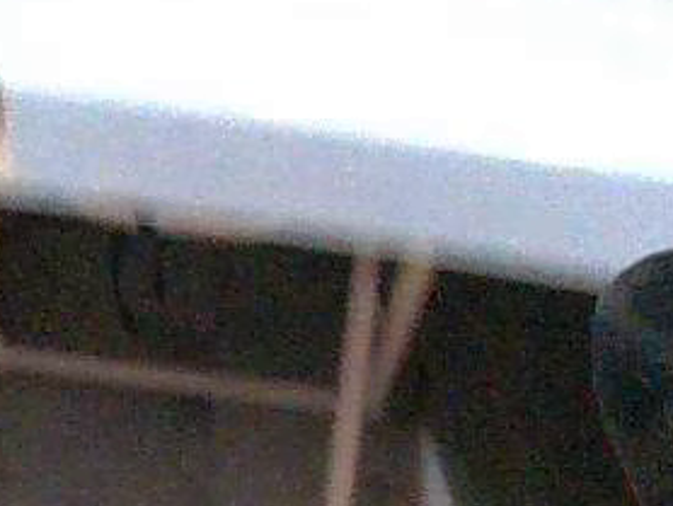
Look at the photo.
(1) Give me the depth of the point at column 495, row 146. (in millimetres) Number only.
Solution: 266
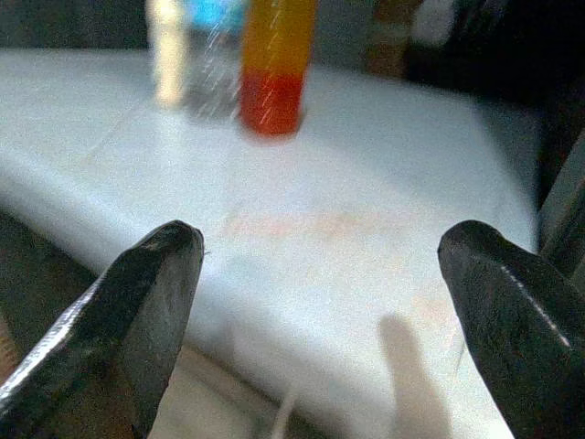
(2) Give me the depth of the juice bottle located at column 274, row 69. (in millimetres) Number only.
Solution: 333
